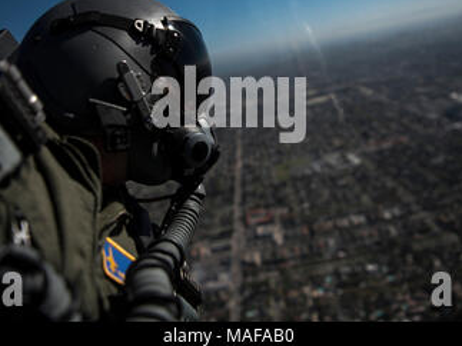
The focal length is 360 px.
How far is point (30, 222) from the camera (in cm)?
32.5
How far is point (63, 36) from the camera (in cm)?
57.4
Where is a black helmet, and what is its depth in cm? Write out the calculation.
Pixel: (110, 69)
Edges: (62, 2), (176, 167)
Size in the image = √((176 - 62)² + (167 - 2)²) = 201 px
Actual size ≈ 32.7 cm
Distance from the camera = focal length · actual size / size in the image = 360 · 32.7 / 201 = 58.6 cm
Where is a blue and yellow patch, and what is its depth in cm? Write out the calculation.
Pixel: (116, 260)
Edges: (109, 238), (122, 283)
Size in the image = √((122 - 109)² + (283 - 238)²) = 47 px
Actual size ≈ 6.6 cm
Distance from the camera = focal length · actual size / size in the image = 360 · 6.6 / 47 = 50.6 cm
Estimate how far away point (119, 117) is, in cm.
56.6
